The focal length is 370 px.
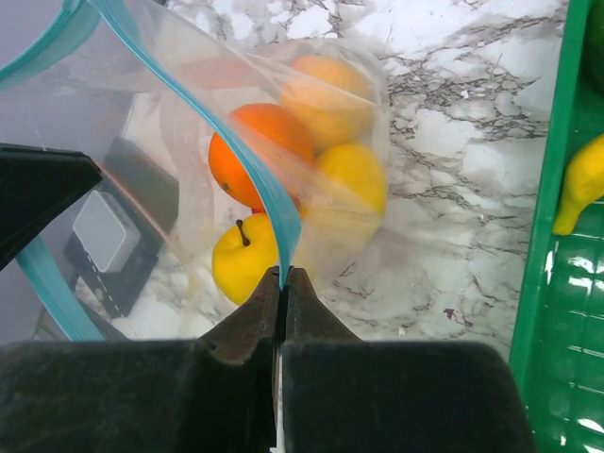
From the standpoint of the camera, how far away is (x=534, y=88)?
1.008ft

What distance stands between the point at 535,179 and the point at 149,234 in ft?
1.444

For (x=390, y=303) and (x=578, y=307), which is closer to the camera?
(x=578, y=307)

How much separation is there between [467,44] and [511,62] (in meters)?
0.044

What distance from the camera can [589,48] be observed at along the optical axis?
0.836ft

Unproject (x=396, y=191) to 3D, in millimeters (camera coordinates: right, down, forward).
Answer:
(87, -36, 352)

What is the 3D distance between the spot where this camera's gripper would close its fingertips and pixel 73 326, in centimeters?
11.5

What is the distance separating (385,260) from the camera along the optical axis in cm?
35.0

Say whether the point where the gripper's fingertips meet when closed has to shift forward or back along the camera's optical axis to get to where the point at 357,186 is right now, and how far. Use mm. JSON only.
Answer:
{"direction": "forward", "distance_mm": 117}

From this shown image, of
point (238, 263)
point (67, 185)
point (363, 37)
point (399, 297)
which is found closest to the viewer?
point (67, 185)

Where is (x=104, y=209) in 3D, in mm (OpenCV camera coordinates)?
(-267, -27, 488)

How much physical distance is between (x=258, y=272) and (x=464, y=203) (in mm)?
196

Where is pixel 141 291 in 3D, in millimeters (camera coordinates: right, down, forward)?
(-224, 85, 504)

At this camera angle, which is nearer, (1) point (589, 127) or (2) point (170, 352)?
(2) point (170, 352)

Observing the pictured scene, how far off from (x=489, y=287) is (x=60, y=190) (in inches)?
12.02

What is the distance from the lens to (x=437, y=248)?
1.079 ft

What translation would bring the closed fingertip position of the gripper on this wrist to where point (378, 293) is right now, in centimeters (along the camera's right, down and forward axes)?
(7.6, 4.2, 20.0)

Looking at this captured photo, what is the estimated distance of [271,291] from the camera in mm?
115

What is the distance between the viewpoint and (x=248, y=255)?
0.239 m

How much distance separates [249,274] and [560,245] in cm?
23.8

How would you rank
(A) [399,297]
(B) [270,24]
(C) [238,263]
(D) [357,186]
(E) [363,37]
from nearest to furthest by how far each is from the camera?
(C) [238,263]
(D) [357,186]
(A) [399,297]
(E) [363,37]
(B) [270,24]

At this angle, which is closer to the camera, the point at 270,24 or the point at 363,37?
the point at 363,37

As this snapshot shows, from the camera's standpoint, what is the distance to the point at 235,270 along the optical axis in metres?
0.240

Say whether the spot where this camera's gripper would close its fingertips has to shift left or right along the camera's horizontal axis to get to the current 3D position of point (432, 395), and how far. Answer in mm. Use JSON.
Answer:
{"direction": "right", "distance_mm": 16}

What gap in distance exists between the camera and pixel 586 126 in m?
0.283

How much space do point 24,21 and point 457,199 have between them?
0.568 metres

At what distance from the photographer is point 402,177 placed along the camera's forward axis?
0.351 m
